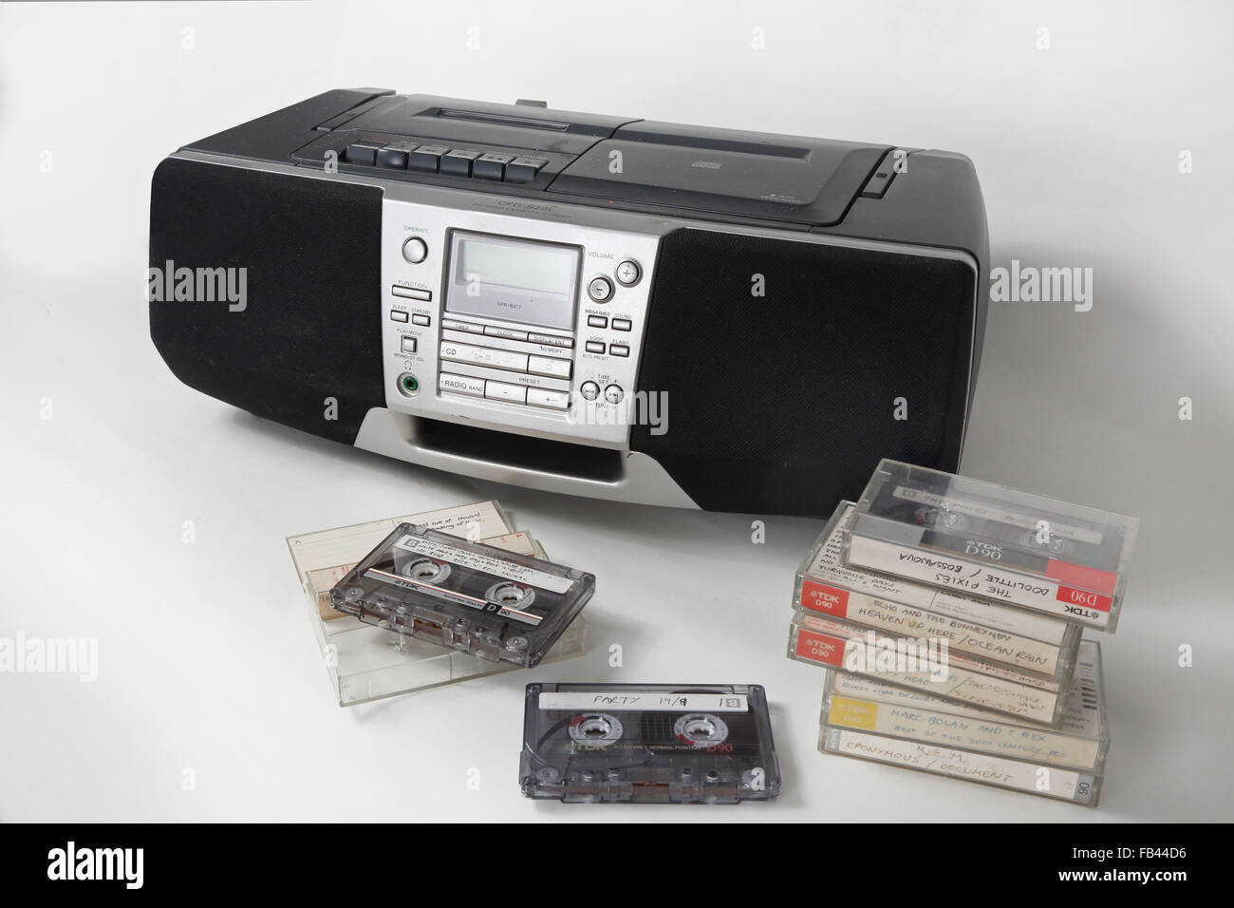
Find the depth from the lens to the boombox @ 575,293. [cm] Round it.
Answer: 85 cm
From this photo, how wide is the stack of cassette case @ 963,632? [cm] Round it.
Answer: 12 cm
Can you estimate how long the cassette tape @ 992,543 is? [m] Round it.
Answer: 0.11 m
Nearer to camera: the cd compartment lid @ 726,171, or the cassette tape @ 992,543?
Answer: the cassette tape
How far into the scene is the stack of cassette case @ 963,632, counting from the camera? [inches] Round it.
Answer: 29 in
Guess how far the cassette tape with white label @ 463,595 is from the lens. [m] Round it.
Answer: 0.81 m
